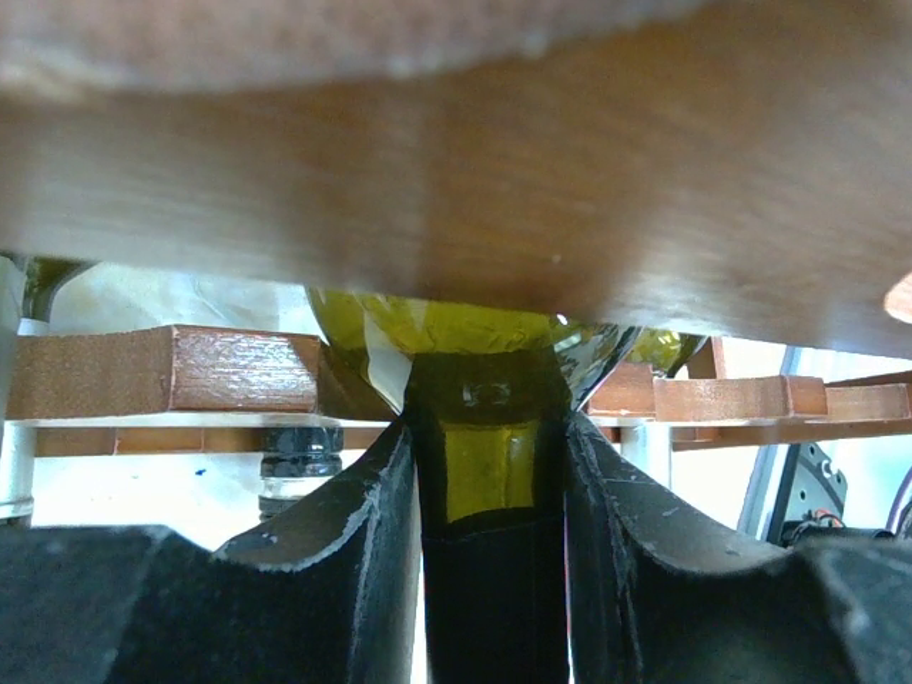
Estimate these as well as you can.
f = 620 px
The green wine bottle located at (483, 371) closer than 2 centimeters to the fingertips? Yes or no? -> No
